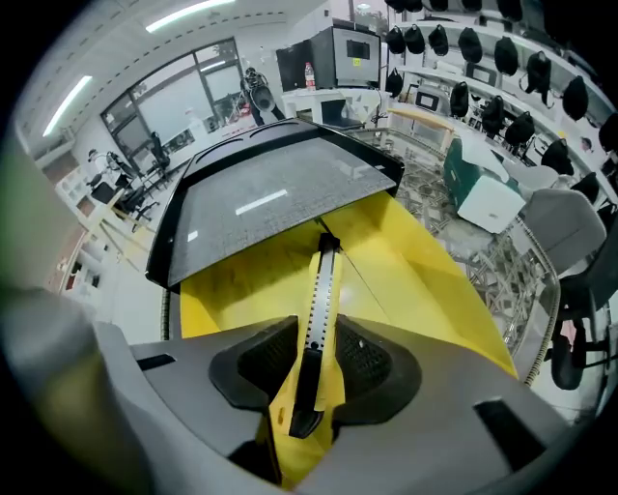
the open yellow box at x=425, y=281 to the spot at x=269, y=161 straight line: 8.1 in
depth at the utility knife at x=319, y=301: 4.2 in
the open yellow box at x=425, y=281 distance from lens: 4.5 in
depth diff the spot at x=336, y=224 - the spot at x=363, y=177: 1.9 in
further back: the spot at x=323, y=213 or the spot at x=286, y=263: the spot at x=286, y=263
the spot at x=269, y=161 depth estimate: 5.9 in
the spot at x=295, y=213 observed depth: 3.9 in
